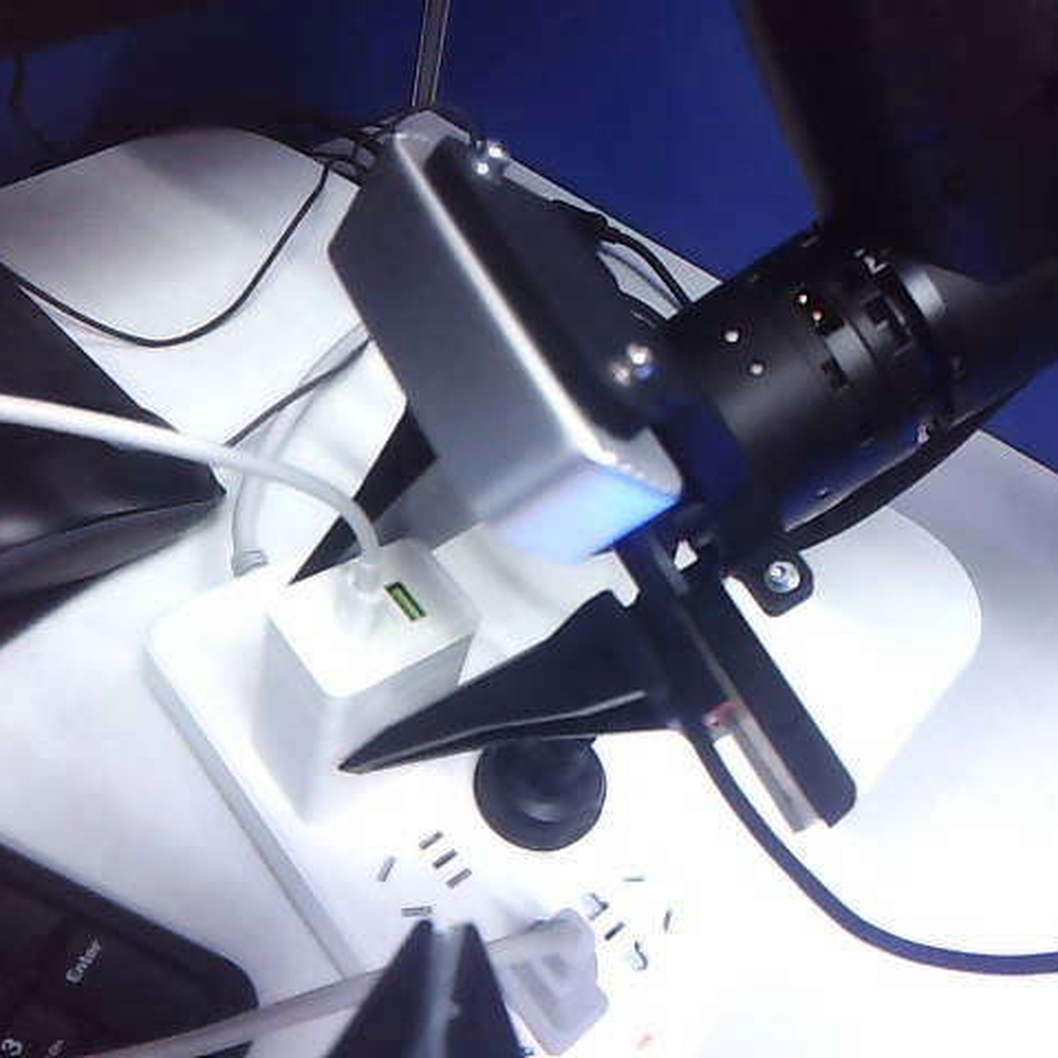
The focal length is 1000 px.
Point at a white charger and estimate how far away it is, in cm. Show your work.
Position in the image: (351, 671)
Edge pixels: (271, 604), (405, 715)
Size in pixels = sqrt((405 - 271)**2 + (715 - 604)**2) = 174 px
Real size ~ 4.2 cm
Distance = focal length * real size / size in pixels = 1000 * 4.2 / 174 = 24.1 cm
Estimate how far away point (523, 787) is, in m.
0.273
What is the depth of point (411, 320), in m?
0.151
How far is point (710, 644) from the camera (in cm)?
20.8
